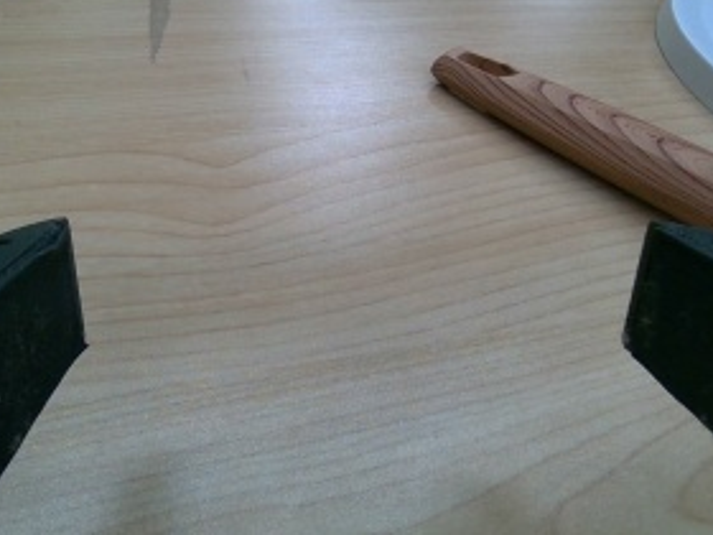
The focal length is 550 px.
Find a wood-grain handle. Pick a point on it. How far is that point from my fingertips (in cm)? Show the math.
Where the fingertips would meet: pixel (345, 239), depth ≈ 11.2 cm
Wood-grain handle: pixel (709, 192), depth ≈ 14.8 cm
Ahead = object depth − fingertip depth = 14.8 − 11.2 = 3.6 cm
Right of the fingertips ≈ 10.2 cm
Down from the fingertips ≈ -1.2 cm
Total distance = √(ahead² + right² + down²) = √(3.6² + 10.2² + (-1.2)²) = 10.9 cm
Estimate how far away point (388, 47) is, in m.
0.225
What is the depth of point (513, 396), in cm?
12.4
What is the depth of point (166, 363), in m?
0.128
